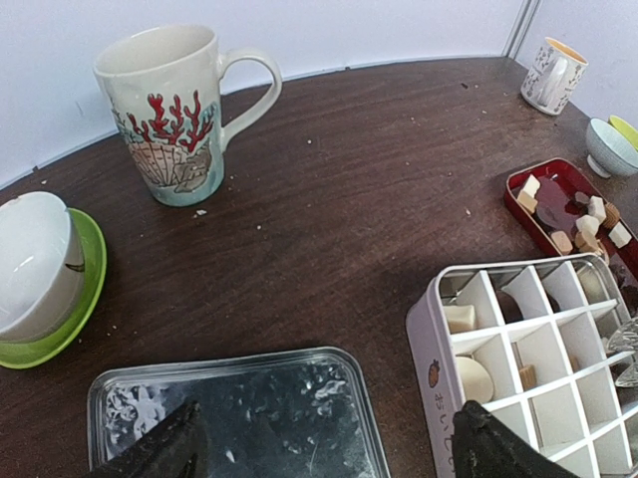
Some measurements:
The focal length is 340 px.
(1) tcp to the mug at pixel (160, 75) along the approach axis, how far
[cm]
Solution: 13.4 cm
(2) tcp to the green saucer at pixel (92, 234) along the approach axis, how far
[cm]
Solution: 15.4 cm
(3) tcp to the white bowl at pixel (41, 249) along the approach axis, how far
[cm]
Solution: 12.3 cm
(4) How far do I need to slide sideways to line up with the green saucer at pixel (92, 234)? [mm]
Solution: 201 mm to the left
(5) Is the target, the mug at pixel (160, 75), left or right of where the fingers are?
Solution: left
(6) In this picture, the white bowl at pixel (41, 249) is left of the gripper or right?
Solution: left
